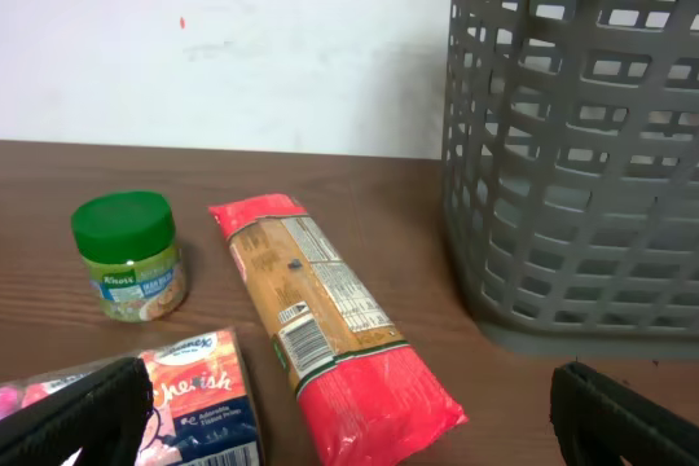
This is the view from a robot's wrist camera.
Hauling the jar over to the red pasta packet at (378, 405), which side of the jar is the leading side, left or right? right
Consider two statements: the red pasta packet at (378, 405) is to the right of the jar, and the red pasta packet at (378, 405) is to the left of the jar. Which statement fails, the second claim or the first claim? the second claim
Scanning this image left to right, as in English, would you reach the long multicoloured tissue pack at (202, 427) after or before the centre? before
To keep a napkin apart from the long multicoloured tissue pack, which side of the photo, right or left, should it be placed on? right
